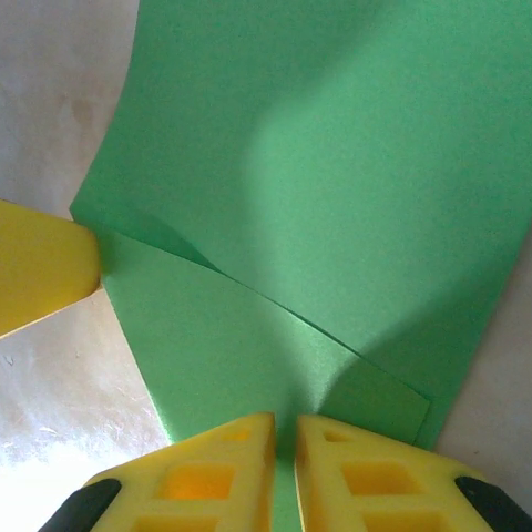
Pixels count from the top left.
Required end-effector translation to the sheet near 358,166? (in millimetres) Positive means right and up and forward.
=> 11, 55, 10
